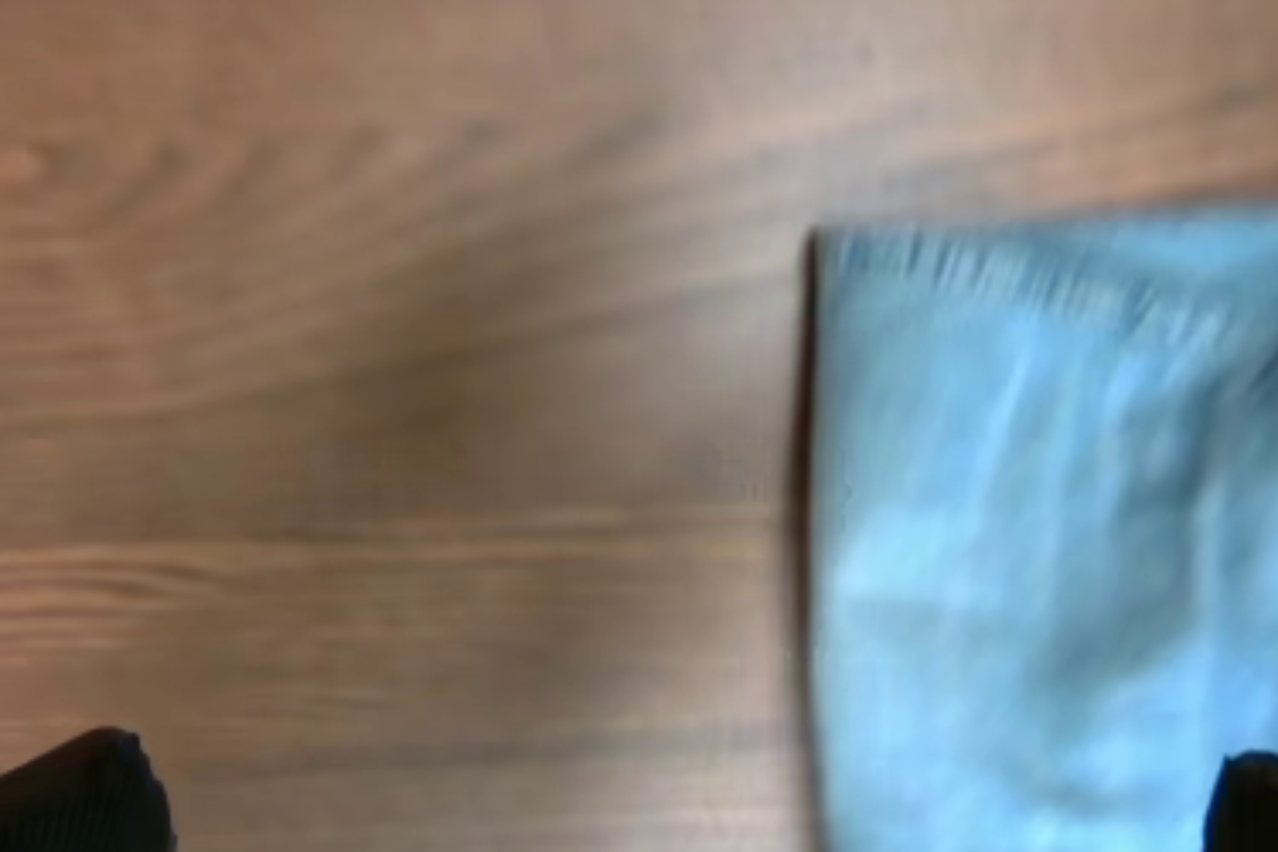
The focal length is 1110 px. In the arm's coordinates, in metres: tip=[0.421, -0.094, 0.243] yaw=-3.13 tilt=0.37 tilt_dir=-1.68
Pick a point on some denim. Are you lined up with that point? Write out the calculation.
Denim: pixel (1146, 400)
Spot straight below the gripper: (643, 435)
Gap right in the image ~ 0.159 m
Gap up in the image ~ 0.013 m
Image right, in the arm's axes = (cos(yaw), sin(yaw)) = (cos(-3.13), sin(-3.13)) = (-1.000, -0.012)
Image up, in the arm's axes = (-sin(yaw), cos(yaw)) = (0.012, -1.000)
Move = gap right * image right + gap up * image up = 0.159 * (-1.000, -0.012) + 0.013 * (0.012, -1.000) = (-0.159, -0.015) m
Target = tip + move = (0.421, -0.094) + (-0.159, -0.015) = (0.262, -0.109) m
Length of the move = sqrt((-0.159)**2 + (-0.015)**2) = 0.160 m
Lined up (within 0.02 m)? 0.160 >= 0.02, so no
